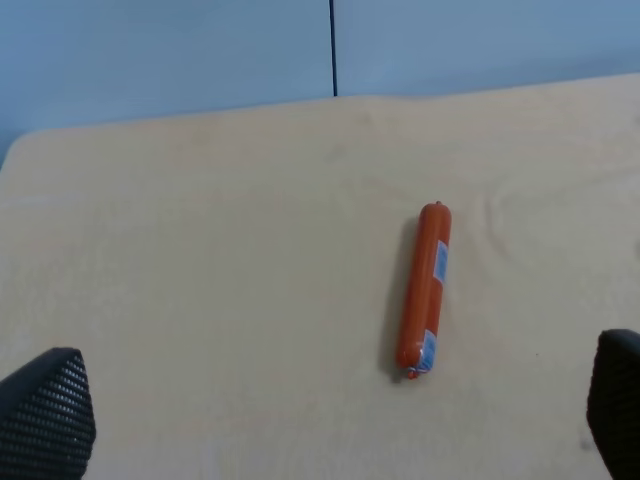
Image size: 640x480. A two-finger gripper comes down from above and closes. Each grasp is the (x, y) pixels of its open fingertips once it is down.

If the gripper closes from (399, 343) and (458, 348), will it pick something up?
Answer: No

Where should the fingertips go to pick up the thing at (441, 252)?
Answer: [[395, 282], [457, 291]]

